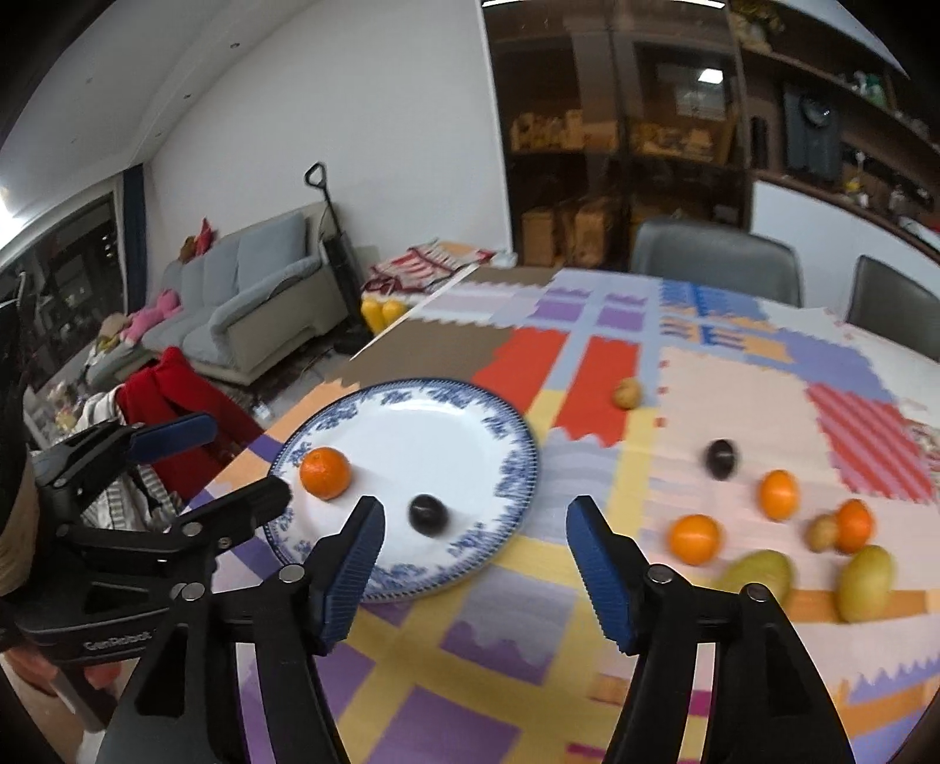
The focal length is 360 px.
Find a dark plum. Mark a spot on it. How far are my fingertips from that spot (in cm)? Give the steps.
Where the fingertips would meet: pixel (479, 505), depth ~ 12.9 cm
Dark plum: pixel (428, 514), depth ~ 21.3 cm
Forward = object depth - fingertip depth = 21.3 - 12.9 = 8.4 cm
Right of the fingertips ~ -3.0 cm
Down from the fingertips ~ 3.0 cm
Distance = sqrt(forward**2 + right**2 + down**2) = sqrt(8.4**2 + (-3.0)**2 + 3.0**2) = 9.4 cm
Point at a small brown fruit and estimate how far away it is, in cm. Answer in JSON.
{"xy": [628, 393], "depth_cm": 29.0}
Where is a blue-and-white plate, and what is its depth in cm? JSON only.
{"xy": [423, 423], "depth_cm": 31.1}
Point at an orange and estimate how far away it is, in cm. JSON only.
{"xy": [325, 473], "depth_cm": 23.9}
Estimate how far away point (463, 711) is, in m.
0.134
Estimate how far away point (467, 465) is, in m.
0.267
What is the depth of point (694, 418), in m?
0.279
